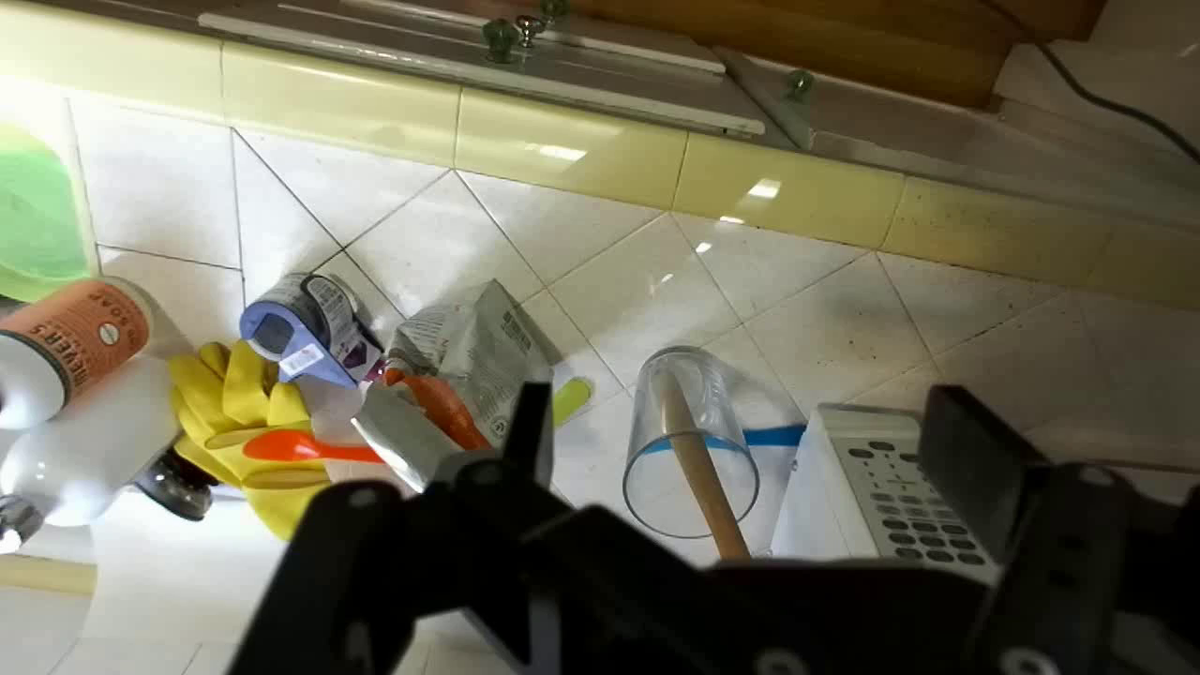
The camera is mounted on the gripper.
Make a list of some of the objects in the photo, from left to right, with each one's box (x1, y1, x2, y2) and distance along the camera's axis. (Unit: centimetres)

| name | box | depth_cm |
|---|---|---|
| white bottle | [0, 356, 179, 553] | 45.5 |
| white bottle | [0, 278, 153, 429] | 45.1 |
| green plastic container | [0, 119, 89, 302] | 57.3 |
| yellow rubber glove | [170, 341, 329, 540] | 52.7 |
| blue tape dispenser | [239, 273, 382, 388] | 48.0 |
| red plastic spoon | [243, 429, 383, 464] | 53.4 |
| clear drinking glass | [622, 347, 759, 538] | 46.2 |
| wooden stick | [654, 369, 750, 560] | 46.9 |

